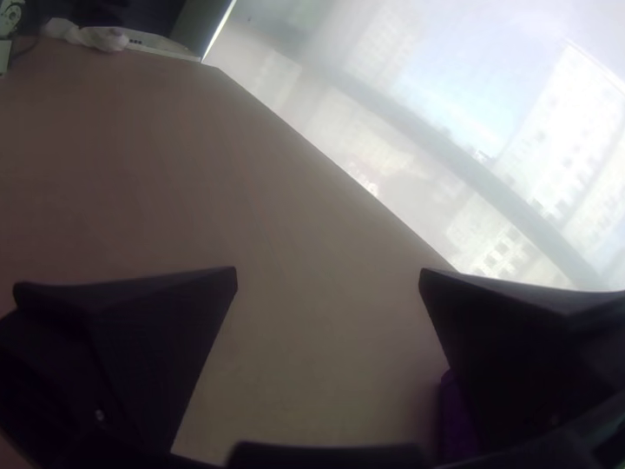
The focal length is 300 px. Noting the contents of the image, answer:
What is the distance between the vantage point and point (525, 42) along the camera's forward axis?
44.7 cm

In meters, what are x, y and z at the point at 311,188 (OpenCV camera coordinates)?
(-0.002, -0.075, 0.479)

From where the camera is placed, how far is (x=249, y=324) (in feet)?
0.742

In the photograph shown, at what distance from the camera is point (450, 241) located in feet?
2.134

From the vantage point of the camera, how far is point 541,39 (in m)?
0.421

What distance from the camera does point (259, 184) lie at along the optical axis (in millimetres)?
404

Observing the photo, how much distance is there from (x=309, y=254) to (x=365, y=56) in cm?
62.7

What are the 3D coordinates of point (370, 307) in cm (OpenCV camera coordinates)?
(6.2, 8.1, 31.6)

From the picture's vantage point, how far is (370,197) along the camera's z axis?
0.589m

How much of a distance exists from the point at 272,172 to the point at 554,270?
64.1cm

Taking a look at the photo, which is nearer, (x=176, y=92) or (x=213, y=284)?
(x=213, y=284)

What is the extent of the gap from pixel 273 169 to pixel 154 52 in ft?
1.951

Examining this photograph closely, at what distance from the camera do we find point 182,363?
0.073m

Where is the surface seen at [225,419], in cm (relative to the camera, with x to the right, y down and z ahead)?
(-5.6, 11.8, 15.6)

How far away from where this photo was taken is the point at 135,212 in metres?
0.244

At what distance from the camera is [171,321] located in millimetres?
68

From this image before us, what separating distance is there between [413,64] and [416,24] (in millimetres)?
120

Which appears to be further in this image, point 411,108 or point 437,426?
point 411,108

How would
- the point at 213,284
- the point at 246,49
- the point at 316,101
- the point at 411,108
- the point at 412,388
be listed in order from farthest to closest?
the point at 246,49
the point at 316,101
the point at 411,108
the point at 412,388
the point at 213,284

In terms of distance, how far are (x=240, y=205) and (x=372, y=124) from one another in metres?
0.508

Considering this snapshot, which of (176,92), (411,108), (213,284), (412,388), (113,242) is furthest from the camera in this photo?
(411,108)

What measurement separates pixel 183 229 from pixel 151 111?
0.264 m

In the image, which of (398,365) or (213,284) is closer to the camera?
(213,284)
